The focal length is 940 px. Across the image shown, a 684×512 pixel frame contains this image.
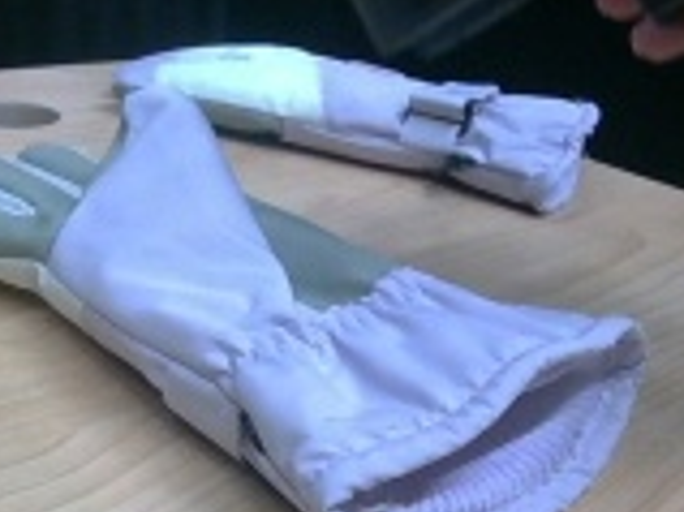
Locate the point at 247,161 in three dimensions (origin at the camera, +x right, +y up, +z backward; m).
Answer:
(-0.046, 0.045, -0.452)

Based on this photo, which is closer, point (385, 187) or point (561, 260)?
point (561, 260)

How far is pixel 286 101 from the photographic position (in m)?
0.463

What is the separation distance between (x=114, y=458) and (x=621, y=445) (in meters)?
0.138

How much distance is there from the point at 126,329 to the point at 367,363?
6.6 cm

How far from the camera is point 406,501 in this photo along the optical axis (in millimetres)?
196

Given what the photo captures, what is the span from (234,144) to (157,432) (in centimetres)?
26.2

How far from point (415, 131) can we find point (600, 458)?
0.238 metres

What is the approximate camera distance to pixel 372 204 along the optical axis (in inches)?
16.50

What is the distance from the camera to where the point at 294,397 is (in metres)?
0.200

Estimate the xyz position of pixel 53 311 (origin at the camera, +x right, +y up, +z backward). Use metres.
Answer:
(-0.090, -0.017, -0.284)

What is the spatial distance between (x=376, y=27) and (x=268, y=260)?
7.3 cm

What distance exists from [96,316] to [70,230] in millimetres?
30

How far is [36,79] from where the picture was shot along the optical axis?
21.46 inches

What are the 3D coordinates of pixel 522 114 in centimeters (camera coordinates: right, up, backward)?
(8.6, 6.8, -46.8)

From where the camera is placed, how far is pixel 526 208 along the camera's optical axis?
44.2 centimetres

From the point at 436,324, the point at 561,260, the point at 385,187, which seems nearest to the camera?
the point at 436,324

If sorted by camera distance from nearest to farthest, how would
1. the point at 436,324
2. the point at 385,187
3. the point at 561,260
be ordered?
1. the point at 436,324
2. the point at 561,260
3. the point at 385,187

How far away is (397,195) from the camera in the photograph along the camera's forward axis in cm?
43.3

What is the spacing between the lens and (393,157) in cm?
45.6

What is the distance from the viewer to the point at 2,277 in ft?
0.909
